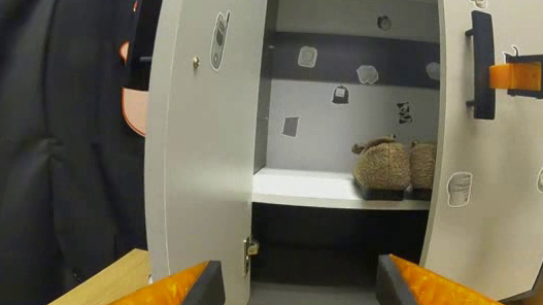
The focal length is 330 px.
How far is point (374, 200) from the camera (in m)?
0.45
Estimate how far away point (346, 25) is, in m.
0.70
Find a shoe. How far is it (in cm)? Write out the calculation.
Pixel: (385, 160)
Edge pixels: (354, 170), (409, 167)
Span in the image = sqrt((409 - 354)**2 + (170 - 167)**2) = 55 px
Real span ~ 7.7 cm
Depth = focal length * real span / span in the image = 330 * 7.7 / 55 = 46.2 cm
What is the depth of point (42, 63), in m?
0.75
